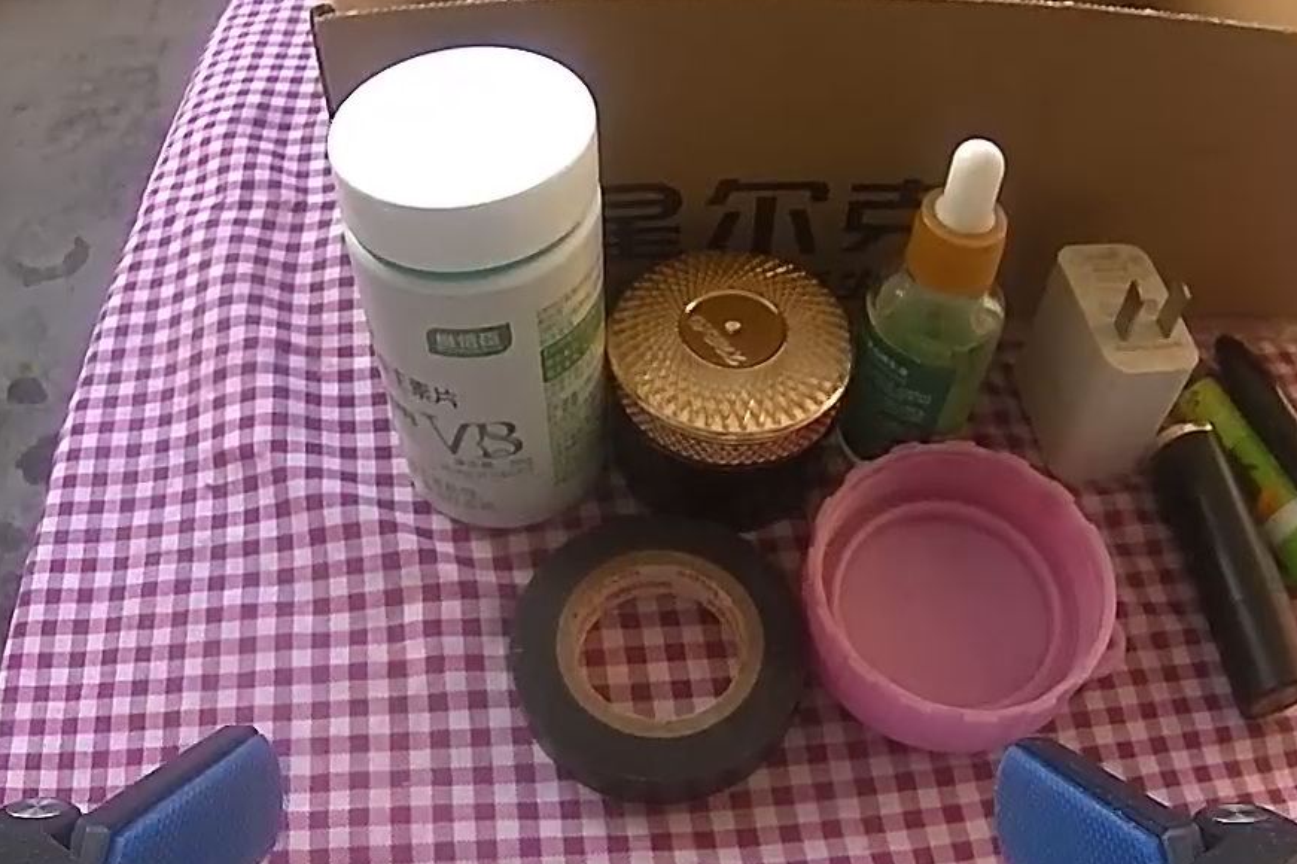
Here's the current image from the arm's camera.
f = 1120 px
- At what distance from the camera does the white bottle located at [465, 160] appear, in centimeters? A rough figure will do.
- The camera is separated from the white bottle located at [465, 160] by 19 centimeters.
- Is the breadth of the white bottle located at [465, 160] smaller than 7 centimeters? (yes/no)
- yes
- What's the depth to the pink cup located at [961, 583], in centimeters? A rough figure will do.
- The camera sees the pink cup located at [961, 583] at a depth of 25 centimeters.
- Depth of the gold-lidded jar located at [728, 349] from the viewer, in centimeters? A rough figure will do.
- Looking through the camera, the gold-lidded jar located at [728, 349] is about 24 centimeters away.
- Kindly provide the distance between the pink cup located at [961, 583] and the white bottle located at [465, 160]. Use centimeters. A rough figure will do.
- The real-world distance between the pink cup located at [961, 583] and the white bottle located at [465, 160] is approximately 15 centimeters.
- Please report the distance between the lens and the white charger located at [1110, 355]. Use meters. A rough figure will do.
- From where the picture was taken, the white charger located at [1110, 355] is about 0.24 meters away.
